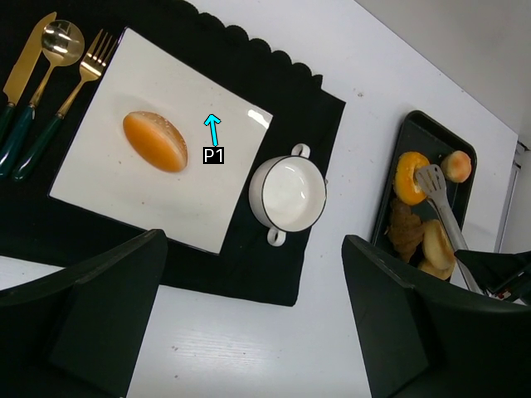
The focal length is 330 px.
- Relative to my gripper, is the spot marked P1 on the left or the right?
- left
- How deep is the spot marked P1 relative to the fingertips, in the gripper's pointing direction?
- 27.9 cm
